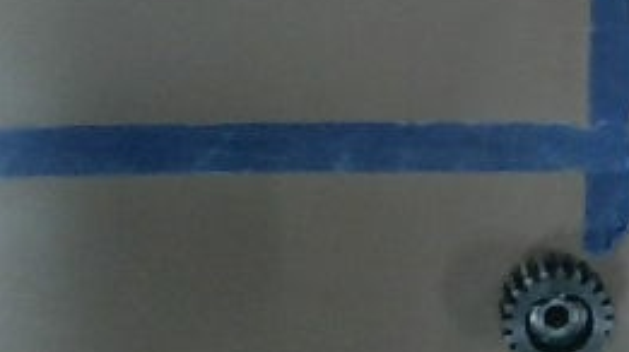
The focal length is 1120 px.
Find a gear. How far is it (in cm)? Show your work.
Location: (557, 309)
Edge pixels: (515, 351), (595, 271)
Span in the image = sqrt((595 - 515)^2 + (351 - 271)^2) = 113 px
Physical span ≈ 2.2 cm
Distance from the camera = focal length * physical span / span in the image = 1120 * 2.2 / 113 = 21.8 cm
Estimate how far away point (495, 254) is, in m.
0.221
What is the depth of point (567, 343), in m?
0.218
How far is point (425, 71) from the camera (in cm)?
21.5
